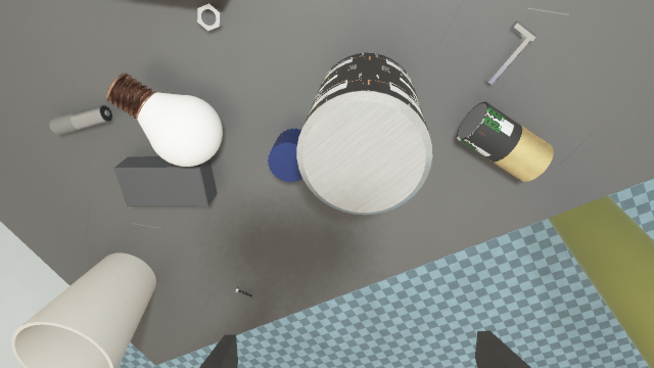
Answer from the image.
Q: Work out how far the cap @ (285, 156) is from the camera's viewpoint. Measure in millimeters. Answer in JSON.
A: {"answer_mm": 312}
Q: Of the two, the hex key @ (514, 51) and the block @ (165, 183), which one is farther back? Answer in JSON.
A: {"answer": "block"}
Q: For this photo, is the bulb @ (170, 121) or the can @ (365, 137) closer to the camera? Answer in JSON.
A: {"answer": "can"}
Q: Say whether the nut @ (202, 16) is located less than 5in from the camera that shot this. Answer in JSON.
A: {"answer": false}
